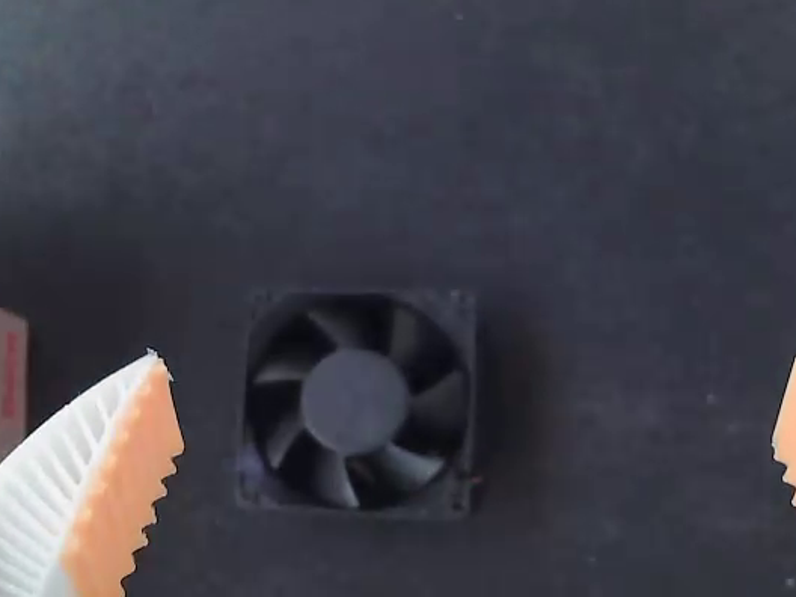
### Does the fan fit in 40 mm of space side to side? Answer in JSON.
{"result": false}

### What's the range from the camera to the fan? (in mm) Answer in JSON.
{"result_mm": 317}

